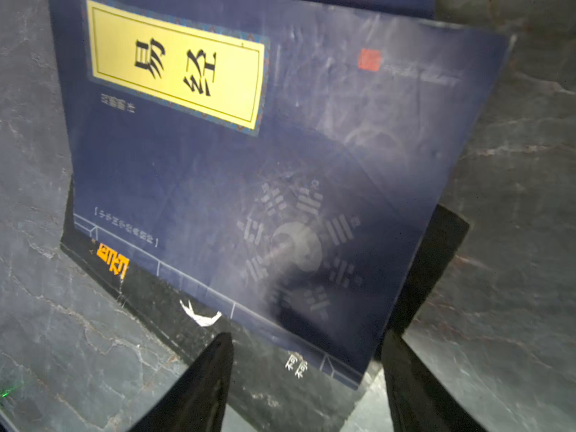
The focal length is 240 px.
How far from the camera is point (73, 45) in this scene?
130 mm

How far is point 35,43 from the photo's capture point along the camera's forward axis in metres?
0.223

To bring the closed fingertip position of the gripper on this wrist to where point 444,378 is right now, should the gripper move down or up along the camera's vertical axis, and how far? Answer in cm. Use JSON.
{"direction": "down", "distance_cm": 2.8}

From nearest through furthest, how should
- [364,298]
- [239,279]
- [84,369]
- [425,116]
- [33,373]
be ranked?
[425,116] → [364,298] → [239,279] → [84,369] → [33,373]

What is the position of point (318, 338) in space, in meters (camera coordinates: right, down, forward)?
(0.014, 0.052, 0.110)

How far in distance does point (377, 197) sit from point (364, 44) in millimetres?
49

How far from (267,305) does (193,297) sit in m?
0.054

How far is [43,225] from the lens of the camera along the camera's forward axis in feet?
0.745

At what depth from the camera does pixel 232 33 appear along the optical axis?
9.6 centimetres

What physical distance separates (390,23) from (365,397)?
162mm

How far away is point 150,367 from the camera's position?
0.186 metres

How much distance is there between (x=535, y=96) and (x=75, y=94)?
0.745ft

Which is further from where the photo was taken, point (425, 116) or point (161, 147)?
point (161, 147)

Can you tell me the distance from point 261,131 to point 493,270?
121 millimetres

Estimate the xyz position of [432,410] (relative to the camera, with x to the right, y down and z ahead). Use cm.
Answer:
(3.6, 4.5, 5.9)

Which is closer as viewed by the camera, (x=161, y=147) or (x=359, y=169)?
(x=359, y=169)

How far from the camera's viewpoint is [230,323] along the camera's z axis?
0.457 ft

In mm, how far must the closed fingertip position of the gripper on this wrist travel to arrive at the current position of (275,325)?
26

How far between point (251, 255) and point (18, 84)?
0.283 metres

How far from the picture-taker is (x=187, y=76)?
0.110 m

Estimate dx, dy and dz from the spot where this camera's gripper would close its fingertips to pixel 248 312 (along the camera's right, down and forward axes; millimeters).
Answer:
(-25, -3, 28)

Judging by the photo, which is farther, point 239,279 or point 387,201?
point 239,279

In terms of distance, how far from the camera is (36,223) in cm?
23.1

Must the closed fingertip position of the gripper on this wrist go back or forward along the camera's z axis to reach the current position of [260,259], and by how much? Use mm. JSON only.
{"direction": "forward", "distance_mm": 19}

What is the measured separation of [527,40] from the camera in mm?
98

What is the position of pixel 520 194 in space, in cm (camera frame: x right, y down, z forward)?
(10.6, -0.9, 10.1)

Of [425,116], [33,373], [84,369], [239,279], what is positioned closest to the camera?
[425,116]
